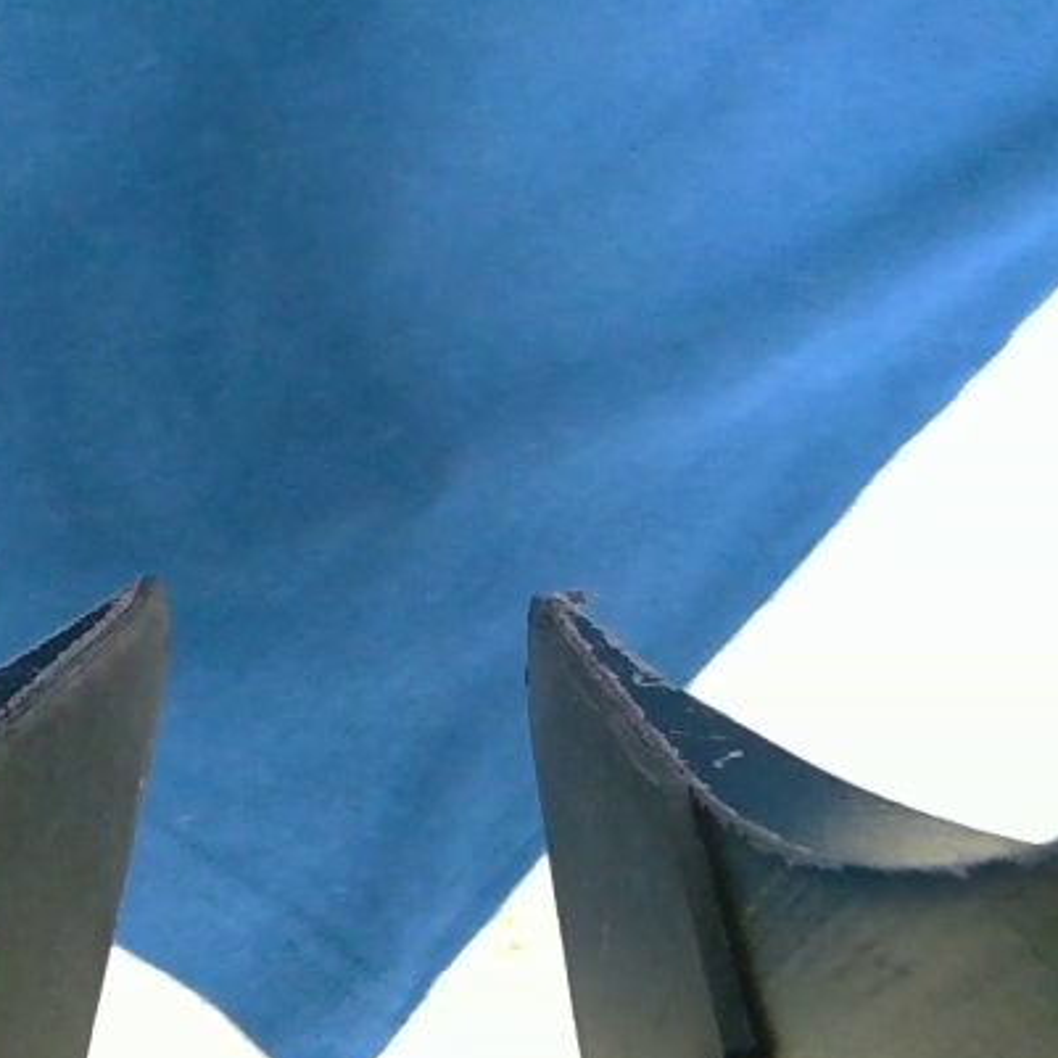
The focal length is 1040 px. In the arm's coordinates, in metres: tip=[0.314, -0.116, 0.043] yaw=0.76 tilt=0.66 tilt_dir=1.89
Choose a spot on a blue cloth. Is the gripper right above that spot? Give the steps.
Blue cloth: at (368, 246)
Where the gripper would land: (290, 539)
Error right in the picture ≈ 0.013 m
Error up in the picture ≈ 0.050 m
Picture right, in the arm's axes = (cos(yaw), sin(yaw)) = (cos(0.76), sin(0.76)) = (0.725, 0.689)
Picture up, in the arm's axes = (-sin(yaw), cos(yaw)) = (-0.689, 0.725)
Move = error right × picture right + error up × picture up = 0.013 × (0.725, 0.689) + 0.050 × (-0.689, 0.725) = (-0.025, 0.045) m
Target = tip + move = (0.314, -0.116) + (-0.025, 0.045) = (0.289, -0.071) m
Distance to move = √((-0.025)² + 0.045²) = 0.051 m
Lined up (within 0.02 m)? 0.051 ≥ 0.02, so no
